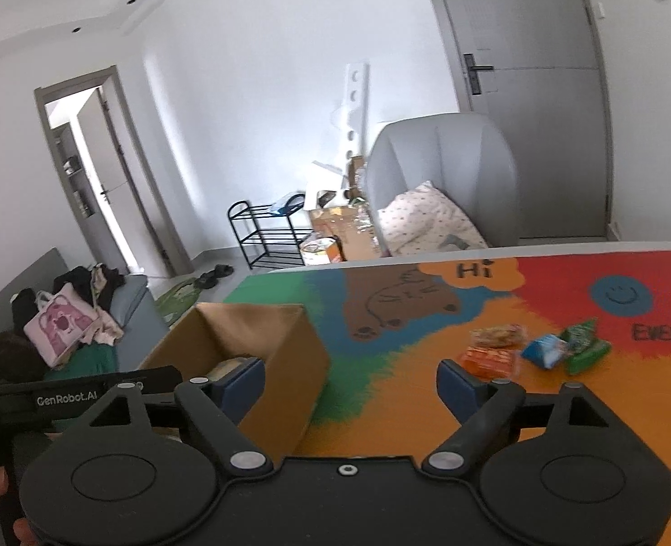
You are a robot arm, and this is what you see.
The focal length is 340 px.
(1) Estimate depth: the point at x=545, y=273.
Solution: 41 cm
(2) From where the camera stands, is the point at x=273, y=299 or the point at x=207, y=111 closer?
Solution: The point at x=273, y=299
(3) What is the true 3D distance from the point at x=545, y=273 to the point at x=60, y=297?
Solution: 196 cm
